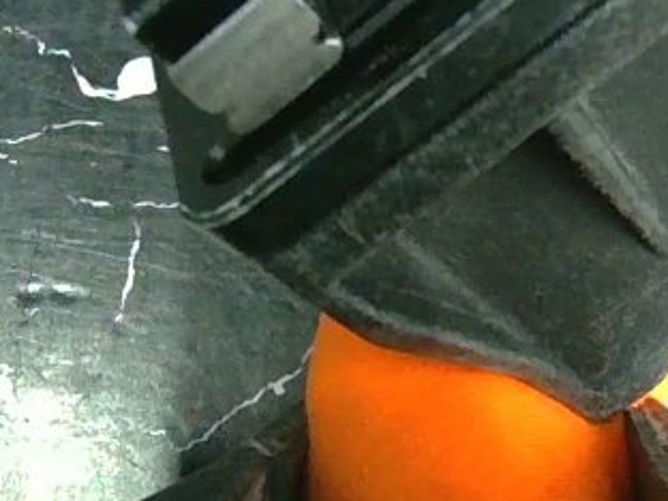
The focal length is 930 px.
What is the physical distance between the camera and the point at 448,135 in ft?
0.202

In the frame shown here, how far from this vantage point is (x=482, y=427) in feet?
0.363

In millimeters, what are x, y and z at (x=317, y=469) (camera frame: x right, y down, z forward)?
(-2, 28, 118)

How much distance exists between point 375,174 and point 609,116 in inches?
1.13

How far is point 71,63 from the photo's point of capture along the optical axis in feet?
0.539

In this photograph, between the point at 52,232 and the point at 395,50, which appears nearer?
the point at 395,50

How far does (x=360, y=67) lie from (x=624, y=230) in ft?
0.146

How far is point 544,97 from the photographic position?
0.062 m

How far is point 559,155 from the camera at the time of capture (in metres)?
0.083

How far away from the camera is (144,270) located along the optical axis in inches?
6.26

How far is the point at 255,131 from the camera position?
0.065m

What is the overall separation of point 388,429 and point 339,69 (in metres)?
0.062

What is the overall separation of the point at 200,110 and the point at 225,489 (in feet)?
0.166

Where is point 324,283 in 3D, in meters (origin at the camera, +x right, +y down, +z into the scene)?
(0.000, 0.002, 0.069)

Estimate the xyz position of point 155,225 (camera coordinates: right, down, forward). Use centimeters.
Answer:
(-2.8, -0.4, 16.0)

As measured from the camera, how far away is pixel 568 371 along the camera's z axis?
0.354 feet

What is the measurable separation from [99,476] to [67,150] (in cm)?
5.2

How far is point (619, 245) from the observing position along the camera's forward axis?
0.096 metres

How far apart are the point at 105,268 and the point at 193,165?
96 millimetres

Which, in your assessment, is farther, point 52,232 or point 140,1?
point 52,232
